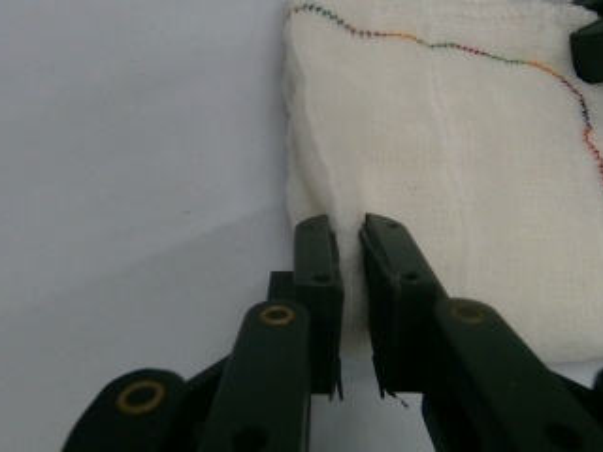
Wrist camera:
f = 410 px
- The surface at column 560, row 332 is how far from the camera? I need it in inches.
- That's 3.8 inches.
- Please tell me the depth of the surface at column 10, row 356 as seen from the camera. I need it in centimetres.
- Roughly 9.6 centimetres.
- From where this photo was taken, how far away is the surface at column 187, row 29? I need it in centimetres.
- Estimated at 14.5 centimetres.
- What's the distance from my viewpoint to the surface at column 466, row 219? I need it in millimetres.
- Roughly 105 millimetres from the viewpoint.
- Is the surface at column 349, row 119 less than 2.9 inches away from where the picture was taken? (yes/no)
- no
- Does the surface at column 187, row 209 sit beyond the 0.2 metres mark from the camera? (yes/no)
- no
